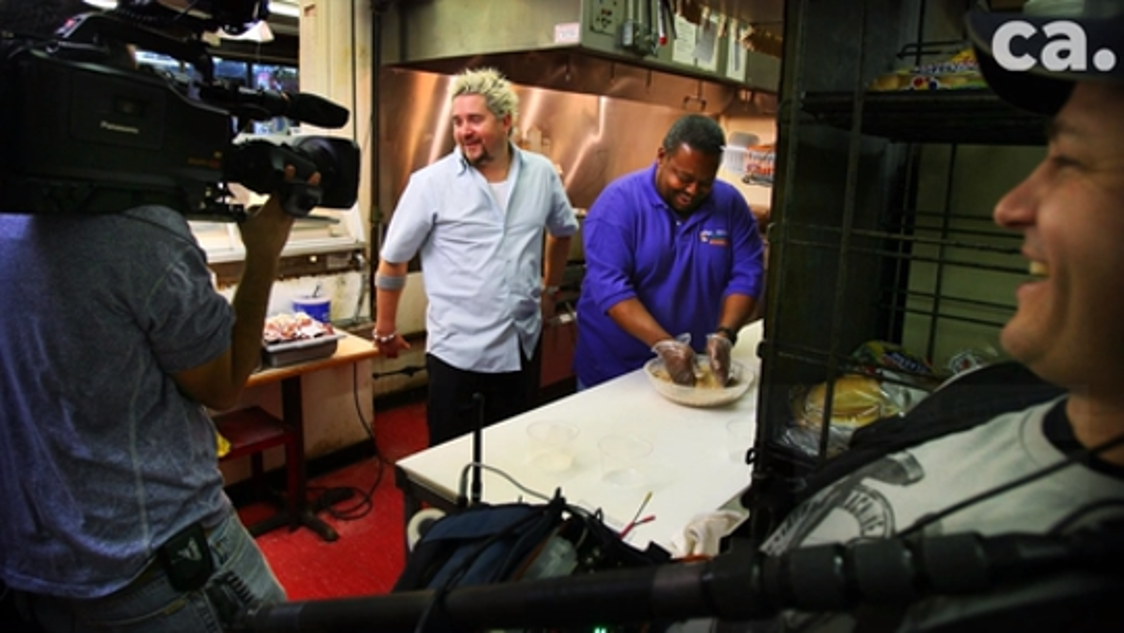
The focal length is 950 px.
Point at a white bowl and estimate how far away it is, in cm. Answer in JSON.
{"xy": [700, 392], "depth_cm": 287.5}
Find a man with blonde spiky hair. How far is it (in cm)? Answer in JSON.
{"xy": [479, 261], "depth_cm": 357.3}
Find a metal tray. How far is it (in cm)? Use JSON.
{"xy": [300, 350], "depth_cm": 378.4}
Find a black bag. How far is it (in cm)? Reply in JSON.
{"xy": [513, 546], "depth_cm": 159.1}
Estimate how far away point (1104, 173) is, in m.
1.089
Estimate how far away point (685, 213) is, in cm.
344.6
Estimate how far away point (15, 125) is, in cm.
172.1
